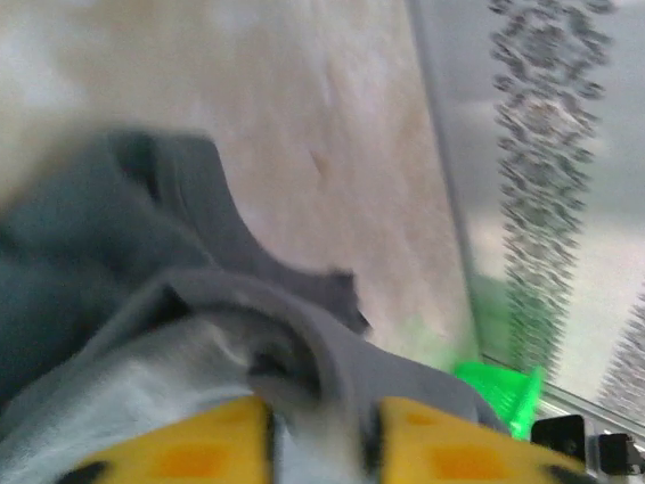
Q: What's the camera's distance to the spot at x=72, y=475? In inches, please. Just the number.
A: 2.4
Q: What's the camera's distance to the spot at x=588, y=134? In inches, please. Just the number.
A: 12.7
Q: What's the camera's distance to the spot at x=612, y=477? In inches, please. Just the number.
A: 10.4
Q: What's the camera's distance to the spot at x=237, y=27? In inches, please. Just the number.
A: 7.4
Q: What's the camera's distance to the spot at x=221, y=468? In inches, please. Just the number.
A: 2.5
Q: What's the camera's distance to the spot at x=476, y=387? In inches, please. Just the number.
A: 23.0
